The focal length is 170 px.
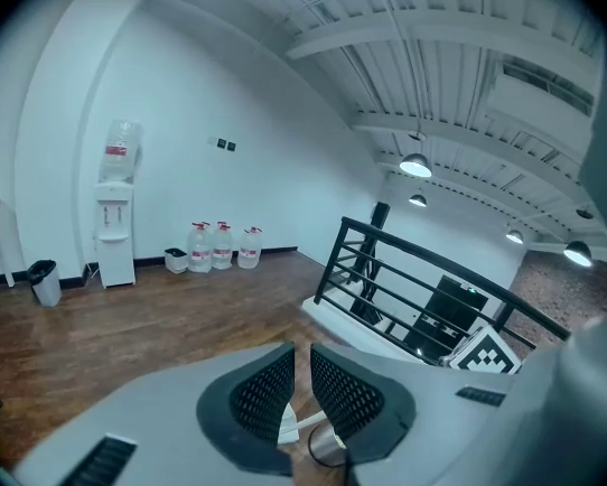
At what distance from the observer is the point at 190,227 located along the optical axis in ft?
5.26

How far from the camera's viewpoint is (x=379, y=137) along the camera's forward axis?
3442mm

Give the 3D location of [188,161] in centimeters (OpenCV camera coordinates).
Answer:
(-111.9, -81.1, 140.5)

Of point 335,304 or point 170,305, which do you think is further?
point 335,304

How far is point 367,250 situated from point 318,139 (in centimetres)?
191.0

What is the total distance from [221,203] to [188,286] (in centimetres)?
98.3

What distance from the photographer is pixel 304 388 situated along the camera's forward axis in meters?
0.84

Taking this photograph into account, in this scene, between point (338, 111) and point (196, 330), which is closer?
point (196, 330)

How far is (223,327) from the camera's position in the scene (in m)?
1.12

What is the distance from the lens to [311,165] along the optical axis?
2659 millimetres

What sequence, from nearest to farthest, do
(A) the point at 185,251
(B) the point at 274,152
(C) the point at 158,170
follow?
1. (C) the point at 158,170
2. (A) the point at 185,251
3. (B) the point at 274,152

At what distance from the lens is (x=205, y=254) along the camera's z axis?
165.7cm

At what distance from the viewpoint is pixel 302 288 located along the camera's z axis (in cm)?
202.9

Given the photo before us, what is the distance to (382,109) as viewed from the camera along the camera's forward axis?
2.39 meters

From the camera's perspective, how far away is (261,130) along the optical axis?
1831 mm

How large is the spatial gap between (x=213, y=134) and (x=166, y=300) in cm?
163.1

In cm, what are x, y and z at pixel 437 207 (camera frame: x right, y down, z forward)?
(389.9, -108.7, 417.1)

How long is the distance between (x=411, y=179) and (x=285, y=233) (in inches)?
174.51

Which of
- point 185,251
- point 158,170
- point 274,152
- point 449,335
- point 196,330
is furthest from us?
point 449,335

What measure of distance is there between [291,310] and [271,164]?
182.7cm

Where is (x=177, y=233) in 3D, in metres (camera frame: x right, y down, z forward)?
(-1.335, -0.117, 1.564)

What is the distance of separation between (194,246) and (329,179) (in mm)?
2557

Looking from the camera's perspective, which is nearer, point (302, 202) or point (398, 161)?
point (302, 202)
